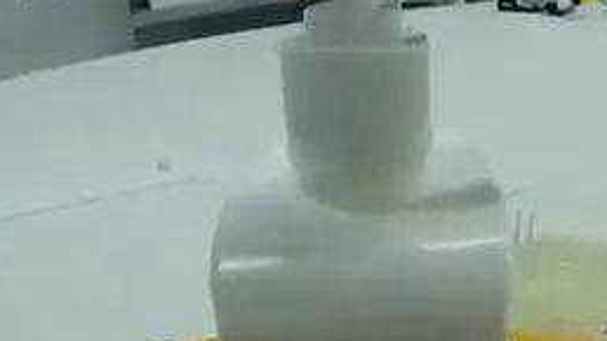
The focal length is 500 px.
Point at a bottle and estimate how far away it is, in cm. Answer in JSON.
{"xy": [361, 259], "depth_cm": 8.6}
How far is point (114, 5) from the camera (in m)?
2.150
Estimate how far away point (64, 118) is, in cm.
56.6
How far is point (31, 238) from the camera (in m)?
0.303
